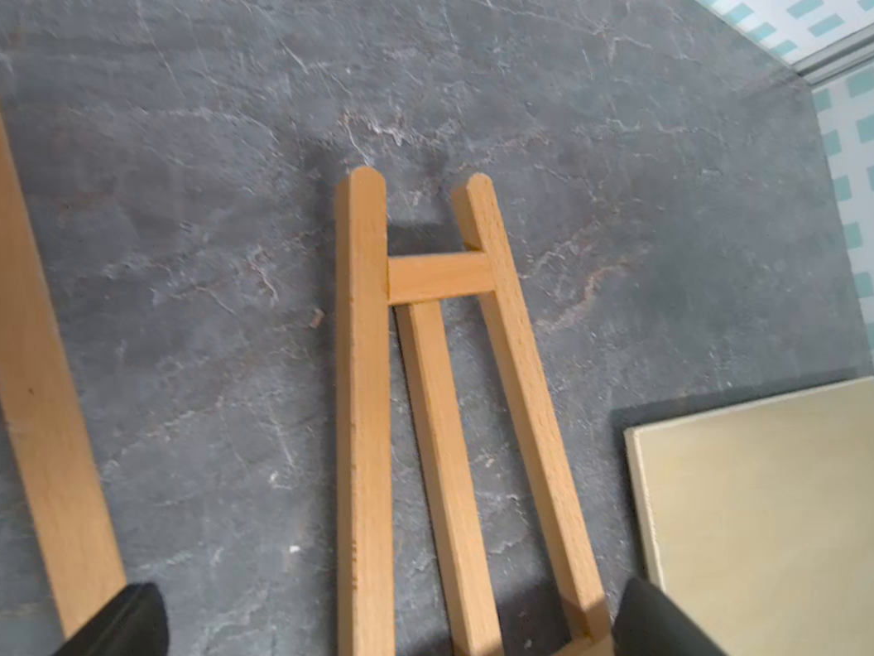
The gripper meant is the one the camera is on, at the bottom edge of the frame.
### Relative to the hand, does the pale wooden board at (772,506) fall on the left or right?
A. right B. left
A

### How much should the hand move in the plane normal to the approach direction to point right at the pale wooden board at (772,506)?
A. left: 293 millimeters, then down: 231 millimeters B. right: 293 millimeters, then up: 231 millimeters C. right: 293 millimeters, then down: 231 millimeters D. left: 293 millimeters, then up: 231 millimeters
C

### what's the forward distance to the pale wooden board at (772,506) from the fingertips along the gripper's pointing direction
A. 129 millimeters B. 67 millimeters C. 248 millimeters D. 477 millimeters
C

